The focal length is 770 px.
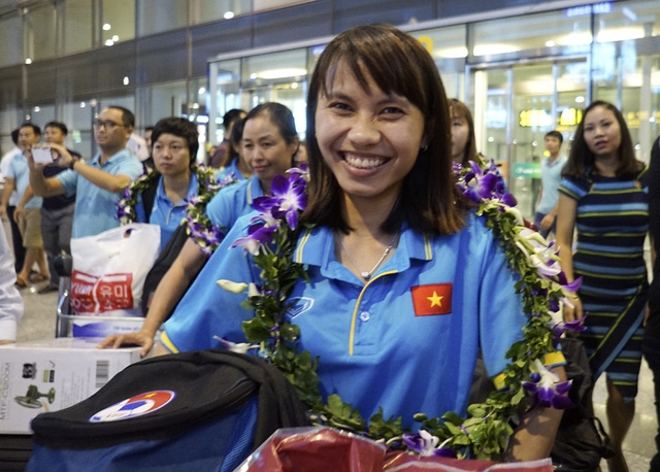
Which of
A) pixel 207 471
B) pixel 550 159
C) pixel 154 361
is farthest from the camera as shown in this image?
pixel 550 159

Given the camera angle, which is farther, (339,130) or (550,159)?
(550,159)

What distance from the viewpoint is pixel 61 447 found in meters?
1.16

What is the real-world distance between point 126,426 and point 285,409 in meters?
0.24

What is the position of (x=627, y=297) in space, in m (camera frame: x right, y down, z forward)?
(1.40, 0.29, 3.63)

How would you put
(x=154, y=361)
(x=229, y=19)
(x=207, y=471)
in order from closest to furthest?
1. (x=207, y=471)
2. (x=154, y=361)
3. (x=229, y=19)

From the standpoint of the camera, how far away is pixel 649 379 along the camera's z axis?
554 cm

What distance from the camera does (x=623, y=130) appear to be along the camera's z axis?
12.7ft

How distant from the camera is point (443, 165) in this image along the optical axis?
1.58 m

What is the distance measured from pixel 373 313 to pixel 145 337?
104 cm

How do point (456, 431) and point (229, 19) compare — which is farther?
point (229, 19)

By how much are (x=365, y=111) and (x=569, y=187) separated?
260 centimetres

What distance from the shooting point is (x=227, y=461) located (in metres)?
1.14

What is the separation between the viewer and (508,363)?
1.46 metres

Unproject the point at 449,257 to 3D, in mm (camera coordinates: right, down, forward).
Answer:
(231, 41, 1492)

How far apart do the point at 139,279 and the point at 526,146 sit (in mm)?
10127

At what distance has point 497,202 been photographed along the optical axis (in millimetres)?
1572

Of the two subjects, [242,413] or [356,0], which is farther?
[356,0]

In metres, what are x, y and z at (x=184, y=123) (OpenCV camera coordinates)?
(-0.87, -0.68, 4.61)

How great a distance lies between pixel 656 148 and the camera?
2.60m

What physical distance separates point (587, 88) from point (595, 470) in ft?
31.5

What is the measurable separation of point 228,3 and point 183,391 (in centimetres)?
1785

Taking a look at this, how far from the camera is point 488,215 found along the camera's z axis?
1.56m
